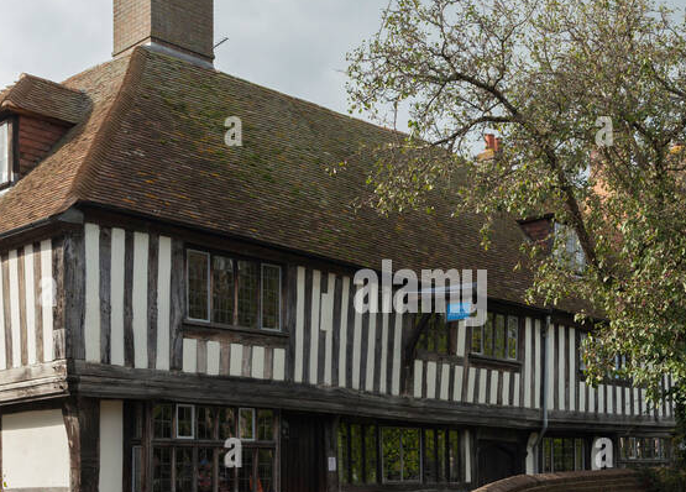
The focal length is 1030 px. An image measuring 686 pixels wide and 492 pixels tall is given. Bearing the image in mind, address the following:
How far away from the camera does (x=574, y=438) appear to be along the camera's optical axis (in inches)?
902

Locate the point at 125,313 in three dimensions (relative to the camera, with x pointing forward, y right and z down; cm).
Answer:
(1466, -302, 96)

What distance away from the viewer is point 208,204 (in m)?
16.0

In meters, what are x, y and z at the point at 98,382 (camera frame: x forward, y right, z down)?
(14.05, -3.28, 1.85)

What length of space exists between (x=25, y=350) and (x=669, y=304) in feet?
29.8

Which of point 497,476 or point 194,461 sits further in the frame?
point 497,476

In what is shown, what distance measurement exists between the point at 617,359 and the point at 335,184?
630 cm

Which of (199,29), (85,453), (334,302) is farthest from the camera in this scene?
(199,29)

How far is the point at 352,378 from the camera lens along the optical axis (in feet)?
57.3

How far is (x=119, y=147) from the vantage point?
16.0 metres

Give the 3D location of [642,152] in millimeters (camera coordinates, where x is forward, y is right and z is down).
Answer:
(15445, 4511, -1405)

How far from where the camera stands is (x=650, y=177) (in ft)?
49.4

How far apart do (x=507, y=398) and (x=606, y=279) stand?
5.58 m

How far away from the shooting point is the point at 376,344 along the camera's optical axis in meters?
18.0

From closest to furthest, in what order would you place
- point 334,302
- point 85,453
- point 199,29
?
point 85,453
point 334,302
point 199,29

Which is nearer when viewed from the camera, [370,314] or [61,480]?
[61,480]

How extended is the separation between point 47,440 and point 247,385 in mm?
2976

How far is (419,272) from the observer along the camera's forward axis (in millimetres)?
18856

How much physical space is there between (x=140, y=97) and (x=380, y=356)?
5.91m

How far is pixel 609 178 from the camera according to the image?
1553 centimetres

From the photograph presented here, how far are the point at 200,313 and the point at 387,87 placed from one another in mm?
4311

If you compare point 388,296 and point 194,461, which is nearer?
point 194,461

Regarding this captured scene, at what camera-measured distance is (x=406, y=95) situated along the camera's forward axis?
15307mm
